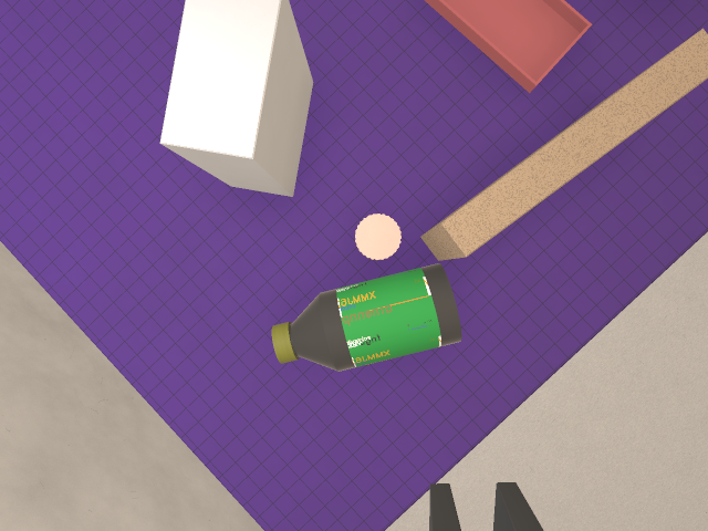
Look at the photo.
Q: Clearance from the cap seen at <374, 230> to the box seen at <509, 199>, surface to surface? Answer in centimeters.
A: 1.7
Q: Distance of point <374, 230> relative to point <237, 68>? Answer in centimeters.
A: 16.2
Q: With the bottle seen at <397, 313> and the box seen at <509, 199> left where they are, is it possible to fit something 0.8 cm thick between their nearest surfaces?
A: No
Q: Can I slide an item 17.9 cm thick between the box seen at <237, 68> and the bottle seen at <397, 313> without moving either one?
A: No
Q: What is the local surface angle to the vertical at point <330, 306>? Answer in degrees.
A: 49
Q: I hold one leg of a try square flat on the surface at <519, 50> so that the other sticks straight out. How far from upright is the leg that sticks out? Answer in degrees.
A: 0
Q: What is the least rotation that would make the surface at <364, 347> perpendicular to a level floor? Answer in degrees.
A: 62
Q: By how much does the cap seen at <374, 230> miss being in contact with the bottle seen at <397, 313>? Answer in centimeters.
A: 1.5
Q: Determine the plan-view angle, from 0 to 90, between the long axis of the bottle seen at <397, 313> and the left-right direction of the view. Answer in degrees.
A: 14
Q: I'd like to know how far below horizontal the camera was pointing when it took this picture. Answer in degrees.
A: 88
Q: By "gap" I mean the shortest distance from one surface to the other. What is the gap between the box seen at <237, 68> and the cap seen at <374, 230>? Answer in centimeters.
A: 6.1
